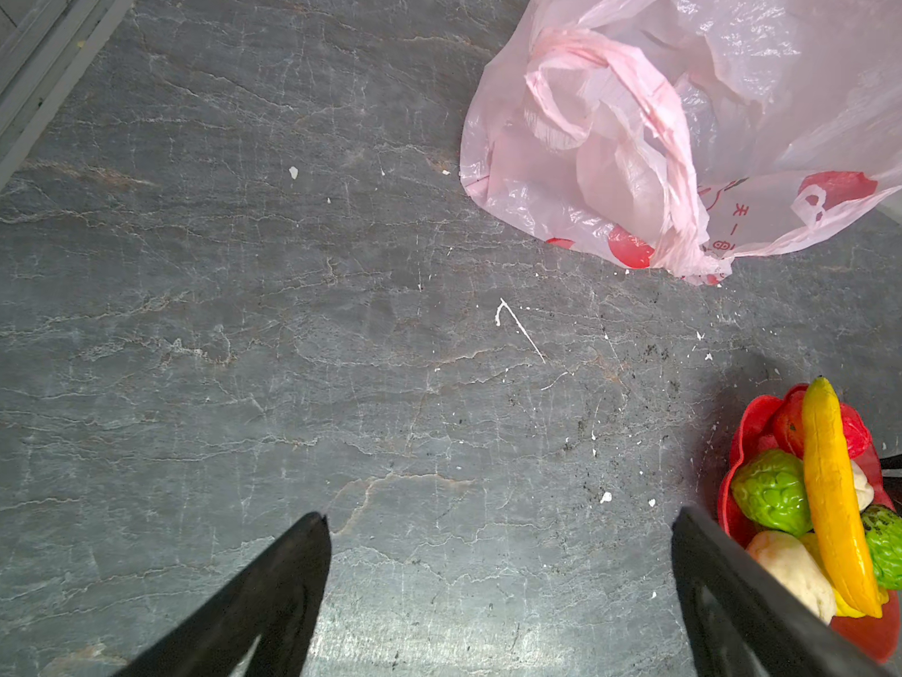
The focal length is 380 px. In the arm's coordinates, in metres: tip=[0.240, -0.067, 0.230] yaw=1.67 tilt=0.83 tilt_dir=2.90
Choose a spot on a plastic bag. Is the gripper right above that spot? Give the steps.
Plastic bag: at (679, 123)
Spot straight below the gripper: (397, 478)
Offset right in the picture ~ 0.073 m
Offset up in the picture ~ 0.134 m
Picture right, in the arm's axes = (cos(yaw), sin(yaw)) = (cos(1.67), sin(1.67)) = (-0.099, 0.995)
Picture up, in the arm's axes = (-sin(yaw), cos(yaw)) = (-0.995, -0.099)
Move = offset right * picture right + offset up * picture up = 0.073 * (-0.099, 0.995) + 0.134 * (-0.995, -0.099) = (-0.141, 0.059) m
Goal = tip + move = (0.240, -0.067) + (-0.141, 0.059) = (0.099, -0.008) m
Length of the move = sqrt((-0.141)**2 + 0.059**2) = 0.153 m
Lined up (within 0.02 m)? 0.153 >= 0.02, so no
